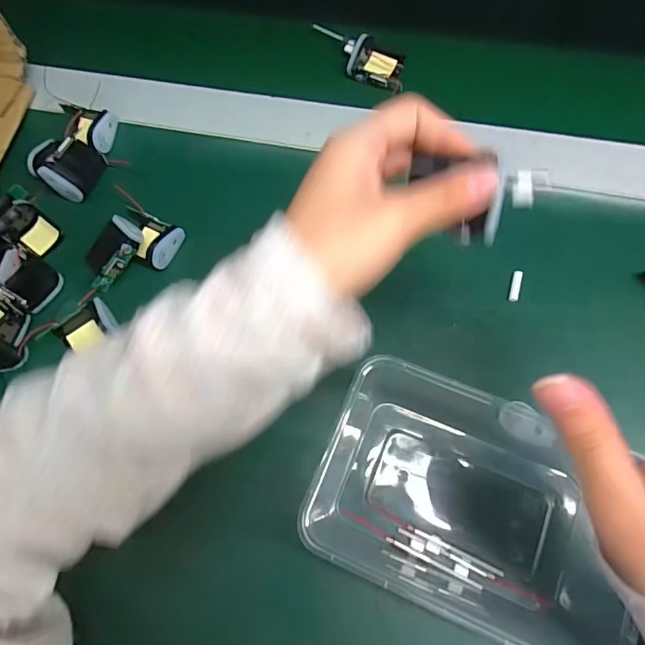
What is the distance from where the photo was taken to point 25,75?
1.351 feet

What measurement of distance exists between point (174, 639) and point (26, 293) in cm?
25.3

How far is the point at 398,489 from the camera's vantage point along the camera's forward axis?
298 millimetres

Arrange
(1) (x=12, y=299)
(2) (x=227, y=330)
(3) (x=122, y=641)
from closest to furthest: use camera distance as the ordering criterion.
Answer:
(2) (x=227, y=330) → (3) (x=122, y=641) → (1) (x=12, y=299)

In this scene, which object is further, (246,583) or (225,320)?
(246,583)

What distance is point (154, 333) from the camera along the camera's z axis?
0.620 feet

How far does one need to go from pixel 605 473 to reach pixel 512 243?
0.22m

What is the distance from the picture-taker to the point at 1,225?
0.36 meters

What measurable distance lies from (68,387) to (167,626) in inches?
6.81

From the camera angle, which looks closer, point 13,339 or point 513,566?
point 513,566

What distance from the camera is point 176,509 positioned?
0.29 m

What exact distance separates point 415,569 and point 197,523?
0.444ft

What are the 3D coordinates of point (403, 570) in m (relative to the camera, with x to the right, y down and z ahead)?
(0.049, 0.149, 0.281)

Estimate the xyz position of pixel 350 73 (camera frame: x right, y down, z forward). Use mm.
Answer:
(25, -221, 415)

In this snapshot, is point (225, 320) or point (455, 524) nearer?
point (225, 320)

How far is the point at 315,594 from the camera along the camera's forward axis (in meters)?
0.28

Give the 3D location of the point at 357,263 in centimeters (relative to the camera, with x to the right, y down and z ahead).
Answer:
(1.4, -2.3, 18.1)

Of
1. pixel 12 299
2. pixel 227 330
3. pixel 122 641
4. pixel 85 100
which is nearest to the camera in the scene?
pixel 227 330

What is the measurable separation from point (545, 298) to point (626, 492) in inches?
7.83

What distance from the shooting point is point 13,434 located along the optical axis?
0.19 meters

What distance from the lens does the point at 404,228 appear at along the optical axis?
183 mm

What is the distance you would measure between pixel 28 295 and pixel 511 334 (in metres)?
0.35

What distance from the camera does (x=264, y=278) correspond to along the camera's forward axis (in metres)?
0.18
